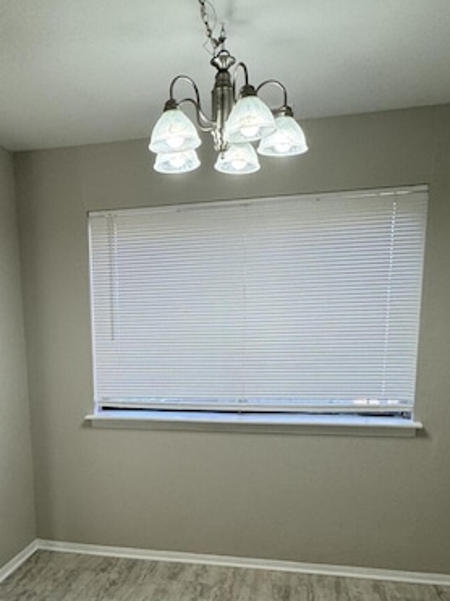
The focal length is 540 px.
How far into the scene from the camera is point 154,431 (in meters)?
3.07

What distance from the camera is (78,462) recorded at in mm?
3116

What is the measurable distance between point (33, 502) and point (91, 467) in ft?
1.57

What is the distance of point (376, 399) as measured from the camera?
9.77 feet

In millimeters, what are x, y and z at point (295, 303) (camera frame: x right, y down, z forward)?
(357, 63, 3048)

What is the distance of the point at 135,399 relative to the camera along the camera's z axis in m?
3.15

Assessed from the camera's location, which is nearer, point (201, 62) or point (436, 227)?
point (201, 62)

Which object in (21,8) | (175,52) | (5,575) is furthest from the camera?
(5,575)

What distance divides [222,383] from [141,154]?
1.32m

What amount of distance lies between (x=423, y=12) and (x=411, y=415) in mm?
1763

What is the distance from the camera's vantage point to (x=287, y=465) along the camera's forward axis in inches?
117

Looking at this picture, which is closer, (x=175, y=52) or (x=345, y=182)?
(x=175, y=52)

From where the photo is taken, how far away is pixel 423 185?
3.00 meters

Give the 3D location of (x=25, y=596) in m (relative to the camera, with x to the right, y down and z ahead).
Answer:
(-1.06, 1.57, 2.51)

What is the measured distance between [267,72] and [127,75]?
0.57 m

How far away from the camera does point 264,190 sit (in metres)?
3.06

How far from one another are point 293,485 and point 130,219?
5.73 feet

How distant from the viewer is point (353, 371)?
9.85 feet

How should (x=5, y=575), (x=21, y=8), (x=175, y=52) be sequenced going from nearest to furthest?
1. (x=21, y=8)
2. (x=175, y=52)
3. (x=5, y=575)

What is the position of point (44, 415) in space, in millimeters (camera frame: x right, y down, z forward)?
(-1115, 720, 3158)

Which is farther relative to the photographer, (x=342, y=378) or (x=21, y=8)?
(x=342, y=378)

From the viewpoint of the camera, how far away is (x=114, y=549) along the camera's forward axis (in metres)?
3.07

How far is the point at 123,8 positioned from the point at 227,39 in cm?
43
